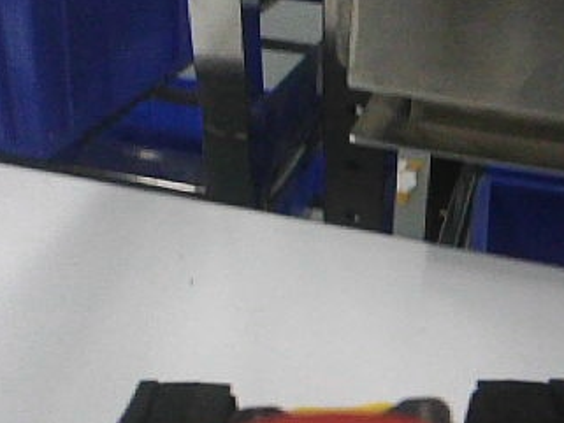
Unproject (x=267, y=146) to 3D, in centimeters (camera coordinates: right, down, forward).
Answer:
(-1.1, -5.1, 68.9)

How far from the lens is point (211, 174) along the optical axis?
672 mm

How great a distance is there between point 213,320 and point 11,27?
0.292 m

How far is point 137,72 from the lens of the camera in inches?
31.23

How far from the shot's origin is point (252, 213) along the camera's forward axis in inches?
21.97

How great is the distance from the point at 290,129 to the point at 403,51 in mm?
303

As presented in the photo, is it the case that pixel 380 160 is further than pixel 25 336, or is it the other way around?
pixel 380 160

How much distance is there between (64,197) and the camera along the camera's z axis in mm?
575

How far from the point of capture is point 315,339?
0.471 meters

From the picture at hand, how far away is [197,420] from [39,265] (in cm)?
43.2

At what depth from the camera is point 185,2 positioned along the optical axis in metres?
0.857

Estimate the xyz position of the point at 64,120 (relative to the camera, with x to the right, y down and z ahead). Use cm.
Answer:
(-16.8, -7.1, 69.4)

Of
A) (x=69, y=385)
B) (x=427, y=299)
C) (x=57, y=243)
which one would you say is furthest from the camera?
(x=57, y=243)

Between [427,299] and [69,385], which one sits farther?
[427,299]

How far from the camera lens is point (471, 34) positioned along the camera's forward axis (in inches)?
16.87

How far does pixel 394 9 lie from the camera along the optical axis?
435 mm

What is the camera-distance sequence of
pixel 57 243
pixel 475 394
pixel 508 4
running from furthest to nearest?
pixel 57 243 > pixel 508 4 > pixel 475 394

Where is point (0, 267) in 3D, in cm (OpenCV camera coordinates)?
(-16.3, 3.3, 52.5)

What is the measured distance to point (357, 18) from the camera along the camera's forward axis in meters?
0.446

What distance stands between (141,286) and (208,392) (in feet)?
1.298

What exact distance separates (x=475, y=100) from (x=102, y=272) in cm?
23.7

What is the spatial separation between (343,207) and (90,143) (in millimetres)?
222

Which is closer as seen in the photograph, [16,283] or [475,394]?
[475,394]
